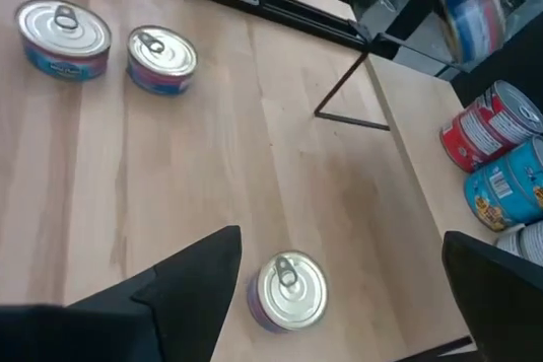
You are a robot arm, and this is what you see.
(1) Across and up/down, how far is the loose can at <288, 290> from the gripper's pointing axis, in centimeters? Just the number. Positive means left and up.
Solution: [3.9, -17.3]
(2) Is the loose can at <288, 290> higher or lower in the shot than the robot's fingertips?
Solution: lower
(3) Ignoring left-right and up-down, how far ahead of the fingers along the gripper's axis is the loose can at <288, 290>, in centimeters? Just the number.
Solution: 19.2
